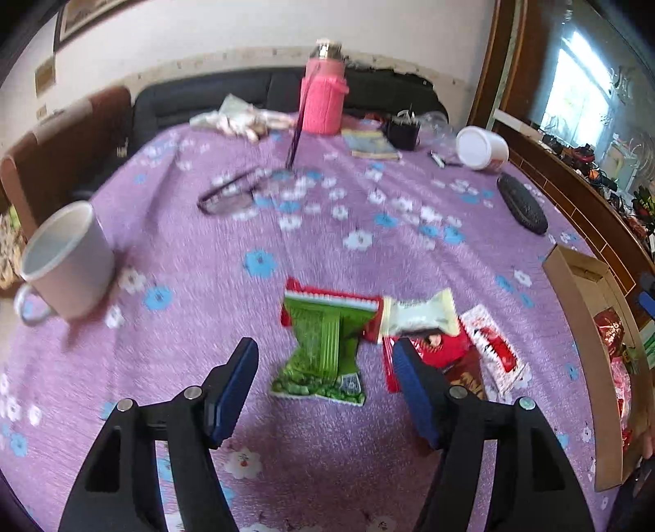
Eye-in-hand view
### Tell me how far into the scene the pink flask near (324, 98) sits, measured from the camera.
Roughly 0.350 m.

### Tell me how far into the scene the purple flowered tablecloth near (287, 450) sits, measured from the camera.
Roughly 0.109 m.

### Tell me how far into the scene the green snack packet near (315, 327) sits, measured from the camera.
Roughly 0.132 m.

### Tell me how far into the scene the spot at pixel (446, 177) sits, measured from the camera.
Roughly 0.348 m.

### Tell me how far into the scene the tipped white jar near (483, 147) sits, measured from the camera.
Roughly 0.353 m.

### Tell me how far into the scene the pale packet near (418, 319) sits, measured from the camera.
Roughly 0.151 m.

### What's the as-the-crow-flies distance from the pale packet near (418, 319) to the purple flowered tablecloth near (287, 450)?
Roughly 0.110 m.

